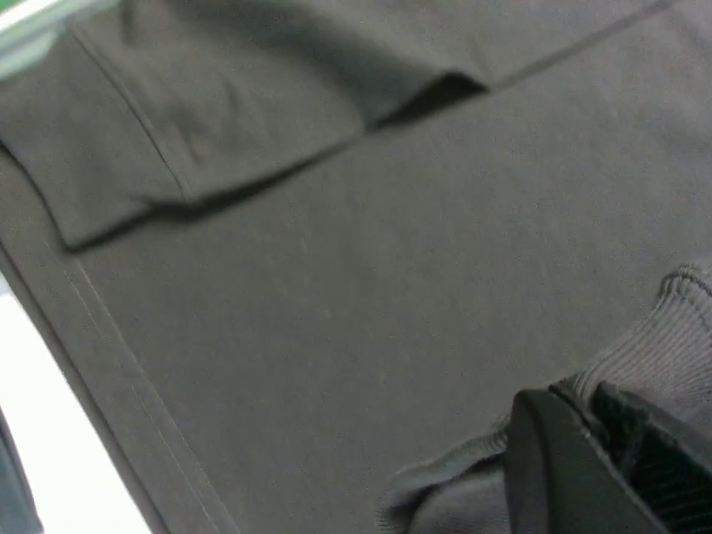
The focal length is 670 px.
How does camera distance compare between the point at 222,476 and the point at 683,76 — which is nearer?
the point at 222,476

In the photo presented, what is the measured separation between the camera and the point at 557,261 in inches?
11.40

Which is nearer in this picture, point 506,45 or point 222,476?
point 222,476

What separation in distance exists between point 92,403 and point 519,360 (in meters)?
0.174

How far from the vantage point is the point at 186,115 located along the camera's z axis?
0.970ft

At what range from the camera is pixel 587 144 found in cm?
30.7

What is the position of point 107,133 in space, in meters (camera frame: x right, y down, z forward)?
(-0.109, -0.059, 0.290)

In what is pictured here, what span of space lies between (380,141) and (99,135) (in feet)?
0.406

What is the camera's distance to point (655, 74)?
0.319 m

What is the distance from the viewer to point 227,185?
11.40 inches

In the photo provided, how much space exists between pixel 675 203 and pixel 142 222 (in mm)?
231

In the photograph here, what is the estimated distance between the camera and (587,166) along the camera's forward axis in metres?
0.303

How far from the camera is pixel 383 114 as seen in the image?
303 mm

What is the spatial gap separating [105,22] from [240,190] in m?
0.102

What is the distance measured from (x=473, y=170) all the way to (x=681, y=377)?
18.0 cm

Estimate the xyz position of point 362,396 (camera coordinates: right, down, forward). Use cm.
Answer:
(0.2, 5.2, 26.9)

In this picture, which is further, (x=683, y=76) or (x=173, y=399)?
(x=683, y=76)

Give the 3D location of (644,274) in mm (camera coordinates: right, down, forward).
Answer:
(121, 3, 290)

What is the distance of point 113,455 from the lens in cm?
26.0

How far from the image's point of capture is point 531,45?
0.319 meters

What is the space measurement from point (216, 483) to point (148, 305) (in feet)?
0.254
